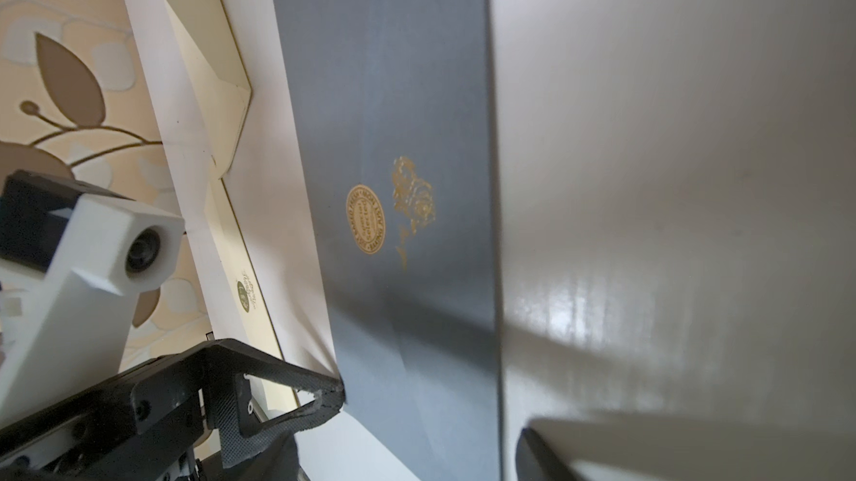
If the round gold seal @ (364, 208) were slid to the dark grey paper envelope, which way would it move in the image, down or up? up
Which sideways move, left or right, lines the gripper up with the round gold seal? left
